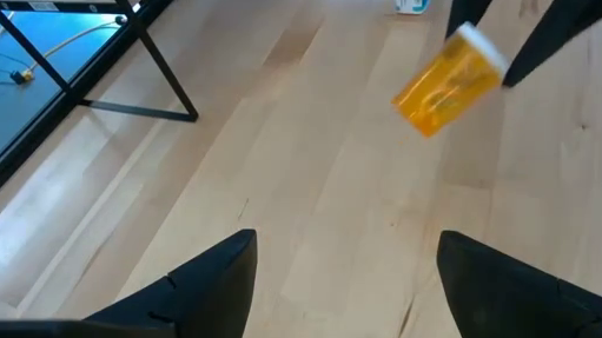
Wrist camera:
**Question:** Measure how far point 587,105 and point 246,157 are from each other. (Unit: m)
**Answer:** 0.326m.

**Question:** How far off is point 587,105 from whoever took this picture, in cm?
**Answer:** 34.0cm.

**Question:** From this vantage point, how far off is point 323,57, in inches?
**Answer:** 18.5in.

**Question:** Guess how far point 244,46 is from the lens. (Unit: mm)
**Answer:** 524mm.

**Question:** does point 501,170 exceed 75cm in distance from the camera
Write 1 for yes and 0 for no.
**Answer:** 0

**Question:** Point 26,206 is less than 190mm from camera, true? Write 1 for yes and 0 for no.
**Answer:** 0

